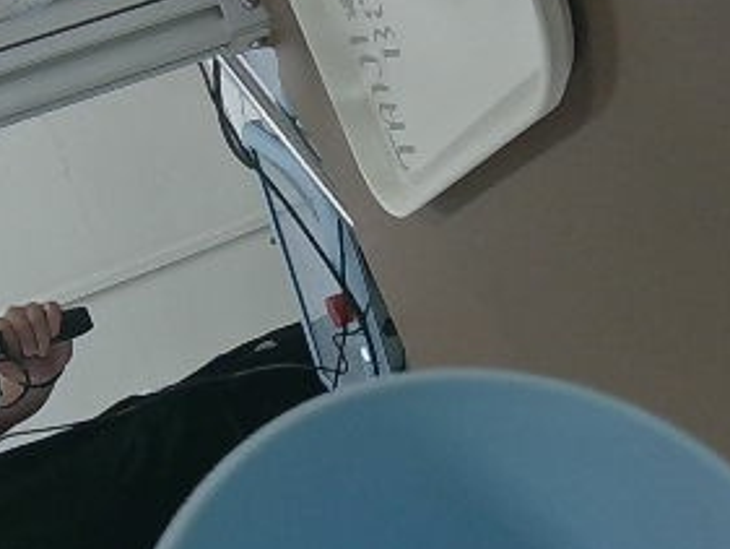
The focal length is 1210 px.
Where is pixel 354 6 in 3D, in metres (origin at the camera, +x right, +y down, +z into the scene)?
(-0.004, -0.113, 0.508)

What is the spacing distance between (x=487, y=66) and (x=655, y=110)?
0.10m

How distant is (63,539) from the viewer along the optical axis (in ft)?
4.69

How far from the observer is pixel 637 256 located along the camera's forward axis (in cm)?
36.4

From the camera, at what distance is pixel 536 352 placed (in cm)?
47.2

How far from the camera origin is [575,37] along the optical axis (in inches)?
13.78

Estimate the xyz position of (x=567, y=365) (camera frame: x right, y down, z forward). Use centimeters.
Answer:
(7.5, 3.4, 44.9)

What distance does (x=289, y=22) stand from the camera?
23.58 inches

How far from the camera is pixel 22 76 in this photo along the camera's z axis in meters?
0.60

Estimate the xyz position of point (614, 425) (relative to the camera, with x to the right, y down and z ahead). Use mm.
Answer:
(36, 22, 176)

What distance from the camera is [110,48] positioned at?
61.0cm

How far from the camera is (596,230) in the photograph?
1.260 feet

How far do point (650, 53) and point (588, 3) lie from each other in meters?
0.03

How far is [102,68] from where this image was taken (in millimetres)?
609

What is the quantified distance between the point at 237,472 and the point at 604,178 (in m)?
0.22
